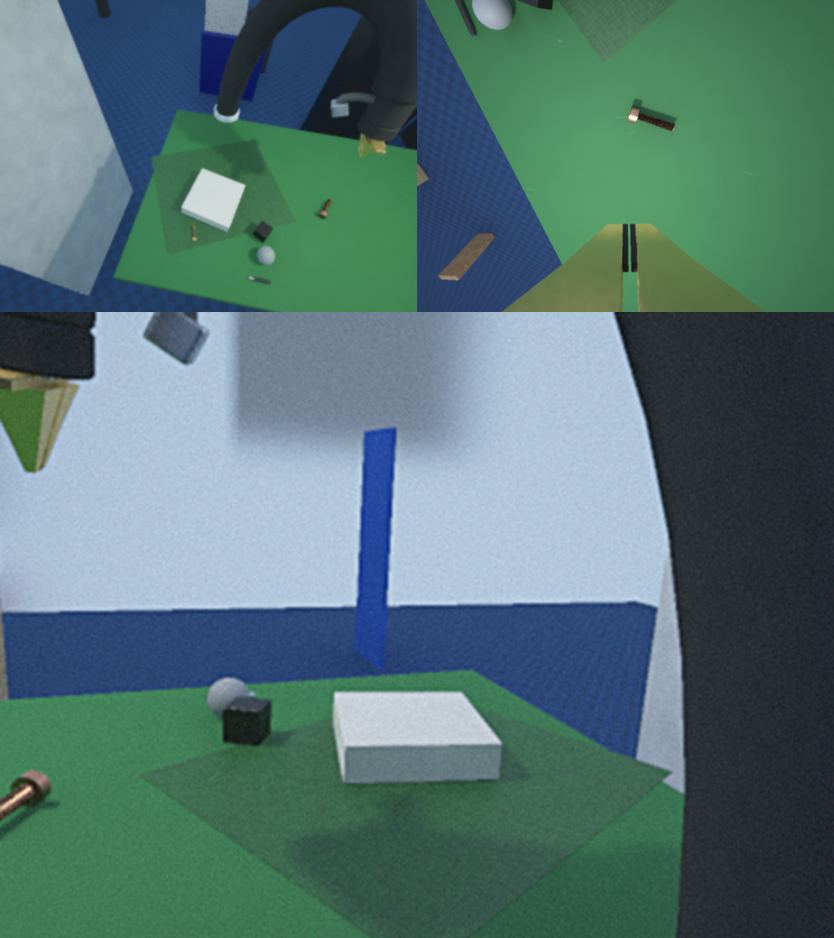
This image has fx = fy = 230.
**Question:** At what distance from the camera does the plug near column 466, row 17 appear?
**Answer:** 28.0 centimetres

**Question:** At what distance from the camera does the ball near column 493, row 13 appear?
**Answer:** 24.6 centimetres

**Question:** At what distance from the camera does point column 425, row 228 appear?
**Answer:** 195.3 centimetres

